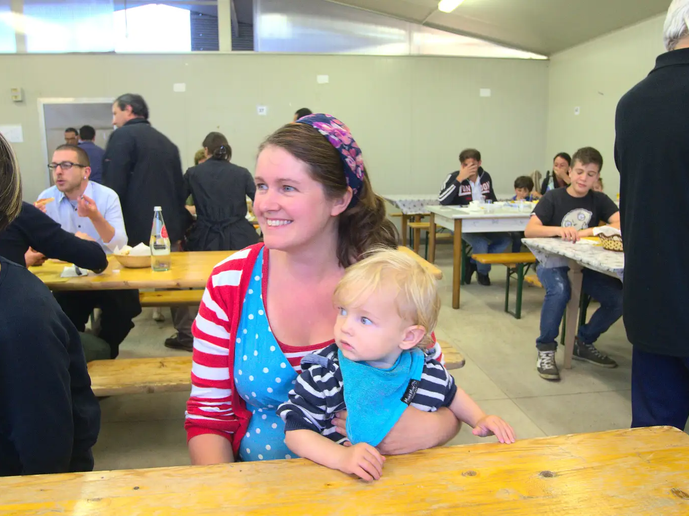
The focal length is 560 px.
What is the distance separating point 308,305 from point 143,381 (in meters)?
1.32

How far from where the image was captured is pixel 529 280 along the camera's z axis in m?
4.90

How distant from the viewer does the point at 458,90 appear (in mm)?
9368

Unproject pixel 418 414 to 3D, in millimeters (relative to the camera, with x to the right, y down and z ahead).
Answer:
(154, 325, 1157)

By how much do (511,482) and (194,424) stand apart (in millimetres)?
751

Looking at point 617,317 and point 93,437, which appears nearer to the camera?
point 93,437

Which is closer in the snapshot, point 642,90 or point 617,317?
point 642,90

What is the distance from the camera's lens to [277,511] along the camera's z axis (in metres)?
0.87

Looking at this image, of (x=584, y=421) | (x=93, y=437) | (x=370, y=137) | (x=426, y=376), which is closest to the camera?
(x=426, y=376)

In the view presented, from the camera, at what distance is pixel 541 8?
7.67 meters

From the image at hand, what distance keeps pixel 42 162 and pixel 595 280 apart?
831 centimetres

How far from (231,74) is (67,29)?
256 cm

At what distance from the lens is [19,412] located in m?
1.19

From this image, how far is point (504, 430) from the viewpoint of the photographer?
1.11 metres

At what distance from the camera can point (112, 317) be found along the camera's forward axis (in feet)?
10.5

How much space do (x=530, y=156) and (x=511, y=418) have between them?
7622 millimetres

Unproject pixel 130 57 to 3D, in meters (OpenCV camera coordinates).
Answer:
(-3.34, -3.13, 8.62)

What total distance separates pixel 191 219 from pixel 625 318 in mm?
3684

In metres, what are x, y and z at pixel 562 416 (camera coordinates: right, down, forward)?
(1.20, 0.87, 3.06)

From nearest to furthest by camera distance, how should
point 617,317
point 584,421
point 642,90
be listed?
point 642,90, point 584,421, point 617,317

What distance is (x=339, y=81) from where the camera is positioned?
9085 mm

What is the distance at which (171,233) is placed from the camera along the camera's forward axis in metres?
4.38

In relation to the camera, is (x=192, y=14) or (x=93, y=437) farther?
(x=192, y=14)
